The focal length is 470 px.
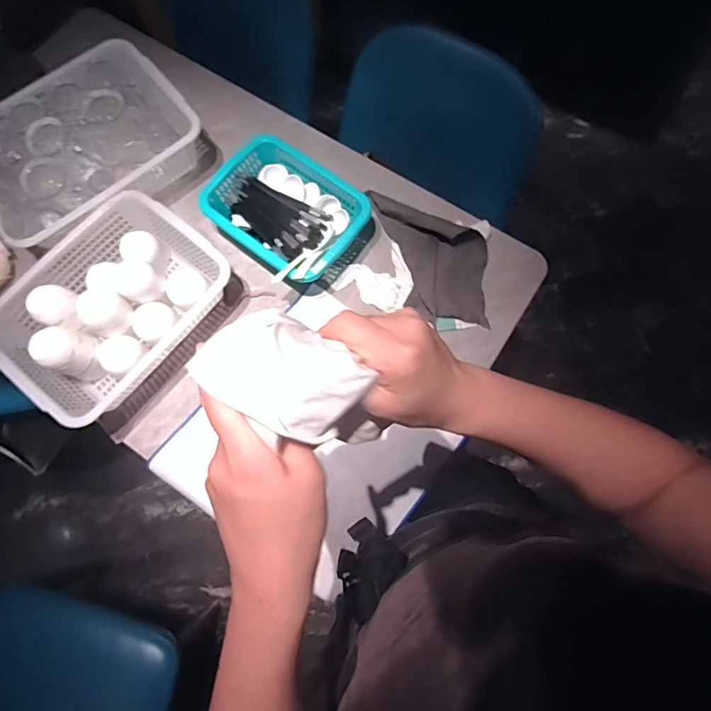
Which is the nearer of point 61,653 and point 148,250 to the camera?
point 148,250

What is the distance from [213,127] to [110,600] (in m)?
1.338

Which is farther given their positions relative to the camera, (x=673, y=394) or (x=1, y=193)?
(x=673, y=394)

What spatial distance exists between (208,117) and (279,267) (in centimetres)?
43.0

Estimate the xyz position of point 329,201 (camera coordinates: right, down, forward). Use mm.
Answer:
(-45, -276, 834)

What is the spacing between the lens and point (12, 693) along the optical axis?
97.4 centimetres

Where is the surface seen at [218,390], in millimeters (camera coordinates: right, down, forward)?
(-81, 20, 284)

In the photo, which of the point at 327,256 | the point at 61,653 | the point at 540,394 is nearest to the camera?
the point at 540,394

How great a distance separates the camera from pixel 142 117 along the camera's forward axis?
0.935 m

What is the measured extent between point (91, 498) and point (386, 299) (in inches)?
47.84

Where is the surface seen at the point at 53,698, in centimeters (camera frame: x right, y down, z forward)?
(-60.3, 68.4, 98.8)

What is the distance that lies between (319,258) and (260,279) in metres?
0.143

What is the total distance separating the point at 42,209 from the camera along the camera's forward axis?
2.762 feet

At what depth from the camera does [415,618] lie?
13.14 inches

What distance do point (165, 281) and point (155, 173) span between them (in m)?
0.226

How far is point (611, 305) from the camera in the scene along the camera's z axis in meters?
1.581

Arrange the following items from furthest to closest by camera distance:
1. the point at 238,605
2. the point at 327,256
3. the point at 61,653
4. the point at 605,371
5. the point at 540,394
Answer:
the point at 605,371 → the point at 61,653 → the point at 327,256 → the point at 540,394 → the point at 238,605

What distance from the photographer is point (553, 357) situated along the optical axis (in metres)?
1.550

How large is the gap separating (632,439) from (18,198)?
1009 millimetres

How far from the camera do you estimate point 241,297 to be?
2.874ft

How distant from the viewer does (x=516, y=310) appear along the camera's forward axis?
33.71 inches

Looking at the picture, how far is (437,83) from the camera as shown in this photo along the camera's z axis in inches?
39.94

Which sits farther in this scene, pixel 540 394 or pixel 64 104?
pixel 64 104
